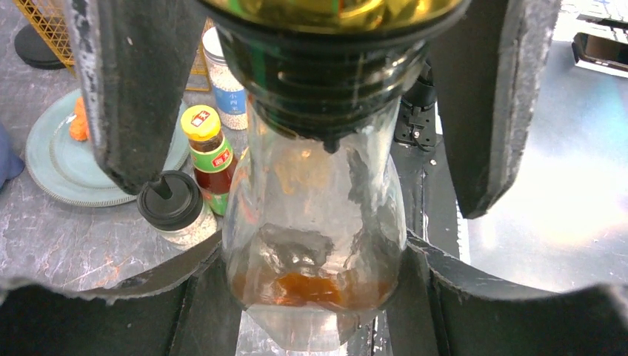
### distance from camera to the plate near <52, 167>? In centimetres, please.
about 42.7cm

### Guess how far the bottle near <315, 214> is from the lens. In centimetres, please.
about 7.9cm

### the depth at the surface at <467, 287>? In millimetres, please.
about 66mm

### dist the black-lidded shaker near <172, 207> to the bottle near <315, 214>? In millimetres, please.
about 287mm

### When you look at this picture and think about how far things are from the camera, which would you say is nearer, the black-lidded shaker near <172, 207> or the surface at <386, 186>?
the surface at <386, 186>

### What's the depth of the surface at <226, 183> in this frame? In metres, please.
about 0.353m

